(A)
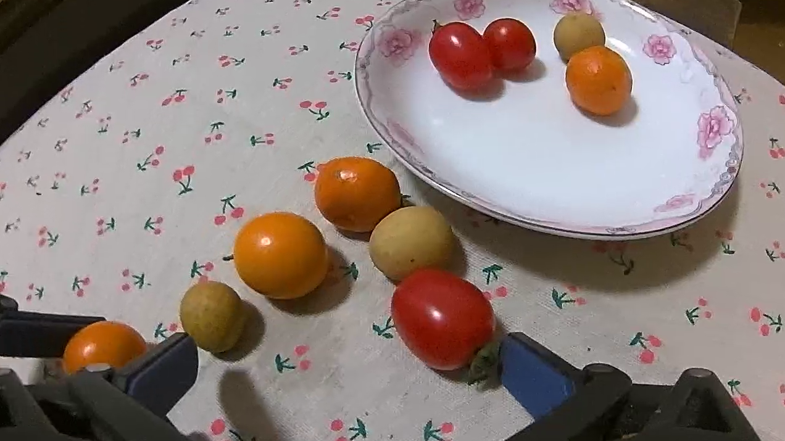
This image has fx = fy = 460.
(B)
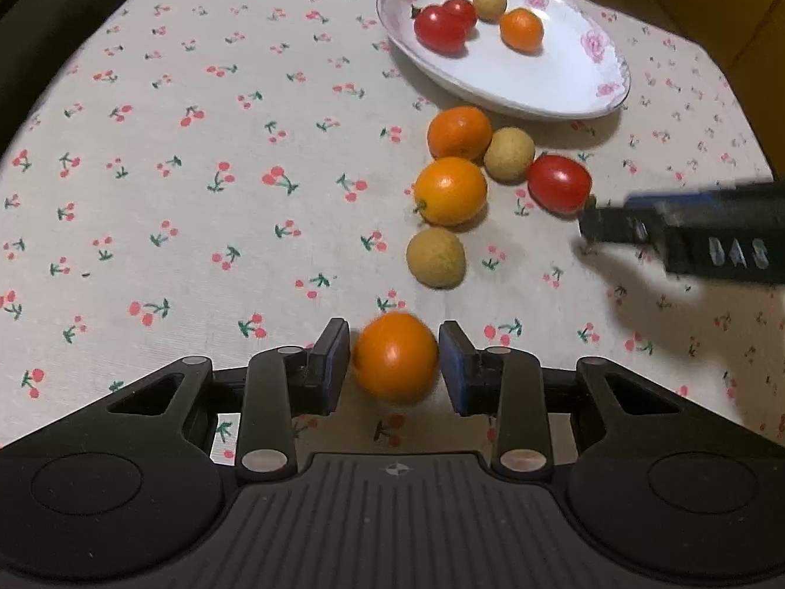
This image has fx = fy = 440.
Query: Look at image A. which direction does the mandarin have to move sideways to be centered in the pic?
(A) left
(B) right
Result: A
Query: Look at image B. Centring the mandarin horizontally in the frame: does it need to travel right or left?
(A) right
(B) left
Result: B
